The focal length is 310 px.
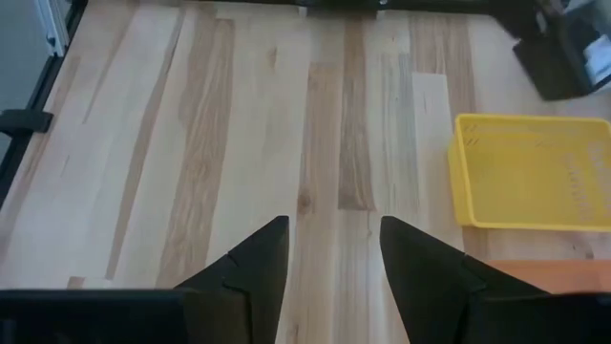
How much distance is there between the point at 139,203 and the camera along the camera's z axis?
0.34m

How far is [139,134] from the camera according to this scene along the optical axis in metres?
0.36

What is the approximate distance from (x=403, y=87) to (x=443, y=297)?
357 mm

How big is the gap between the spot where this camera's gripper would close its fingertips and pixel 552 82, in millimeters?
154

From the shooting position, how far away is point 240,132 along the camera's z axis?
1.193 feet

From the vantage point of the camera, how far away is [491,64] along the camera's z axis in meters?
0.40

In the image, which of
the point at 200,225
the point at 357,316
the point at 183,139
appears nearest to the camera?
the point at 357,316

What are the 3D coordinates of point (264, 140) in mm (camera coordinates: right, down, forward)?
(-49, -39, 360)

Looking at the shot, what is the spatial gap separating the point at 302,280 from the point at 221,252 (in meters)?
0.09

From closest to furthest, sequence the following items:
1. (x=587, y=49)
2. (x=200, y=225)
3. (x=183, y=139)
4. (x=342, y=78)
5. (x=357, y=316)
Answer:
(x=587, y=49)
(x=357, y=316)
(x=200, y=225)
(x=183, y=139)
(x=342, y=78)

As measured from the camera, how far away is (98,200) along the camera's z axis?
0.34 meters

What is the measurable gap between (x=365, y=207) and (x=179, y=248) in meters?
0.20

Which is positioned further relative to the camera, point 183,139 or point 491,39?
point 491,39

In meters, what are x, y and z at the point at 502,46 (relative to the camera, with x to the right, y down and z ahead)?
(0.258, -0.170, 0.409)

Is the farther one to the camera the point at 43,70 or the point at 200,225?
the point at 43,70

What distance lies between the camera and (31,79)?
0.39 metres

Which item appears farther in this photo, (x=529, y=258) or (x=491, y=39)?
(x=491, y=39)

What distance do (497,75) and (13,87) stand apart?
0.61m

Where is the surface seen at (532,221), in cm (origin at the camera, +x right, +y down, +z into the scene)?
(23.6, 4.9, 32.4)

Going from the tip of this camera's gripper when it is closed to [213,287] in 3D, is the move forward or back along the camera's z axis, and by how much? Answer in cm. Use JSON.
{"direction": "back", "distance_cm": 4.9}

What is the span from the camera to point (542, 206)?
1.081 ft

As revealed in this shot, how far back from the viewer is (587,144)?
0.32 meters

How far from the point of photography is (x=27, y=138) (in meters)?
0.36

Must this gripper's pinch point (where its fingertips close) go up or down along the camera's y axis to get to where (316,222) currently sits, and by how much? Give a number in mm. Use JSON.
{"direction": "down", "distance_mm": 31}

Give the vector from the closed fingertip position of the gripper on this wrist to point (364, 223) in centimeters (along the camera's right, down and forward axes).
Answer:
(4.9, 3.2, 21.9)

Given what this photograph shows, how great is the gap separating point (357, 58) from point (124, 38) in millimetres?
310

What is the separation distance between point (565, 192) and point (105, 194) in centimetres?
49.8
